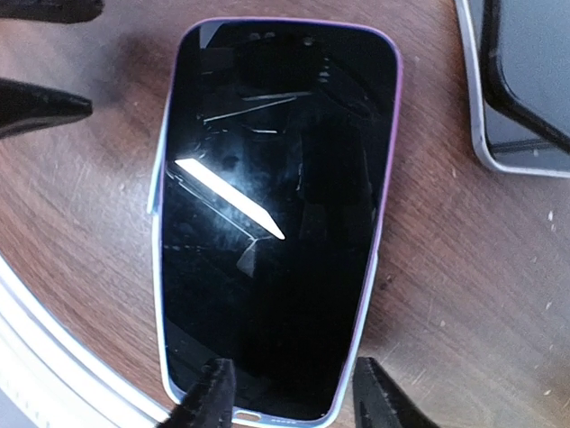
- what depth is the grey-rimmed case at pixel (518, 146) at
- 8.8 cm
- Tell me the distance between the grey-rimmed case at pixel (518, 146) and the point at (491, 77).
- 2.7 cm
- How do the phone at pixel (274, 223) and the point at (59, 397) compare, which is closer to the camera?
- the phone at pixel (274, 223)
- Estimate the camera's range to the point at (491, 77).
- 8.4 cm
